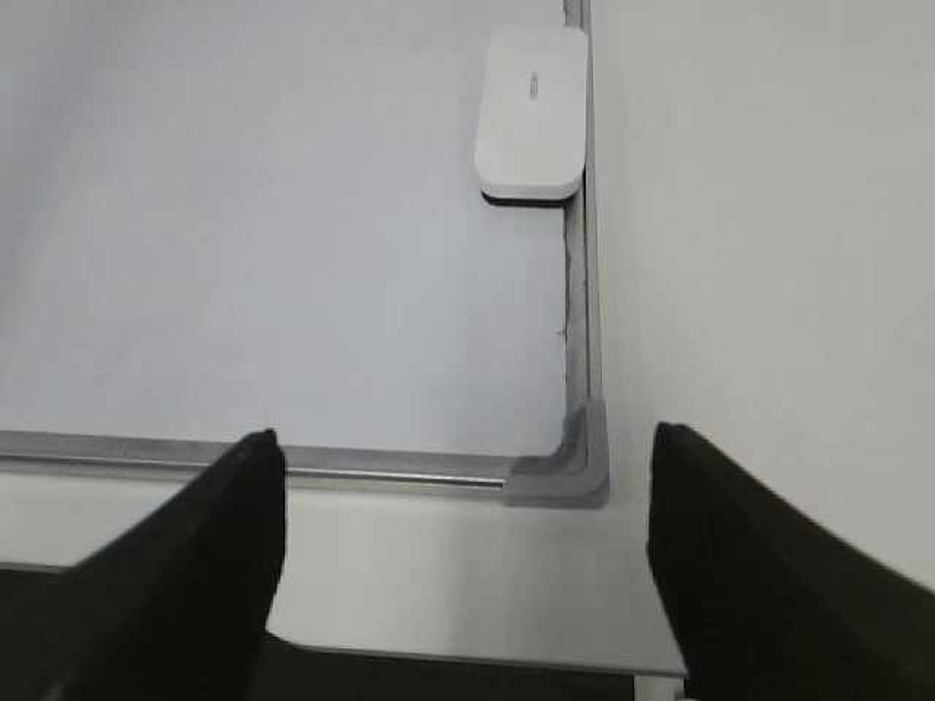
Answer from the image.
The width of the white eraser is 6.1 cm.
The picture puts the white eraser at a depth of 42.1 cm.
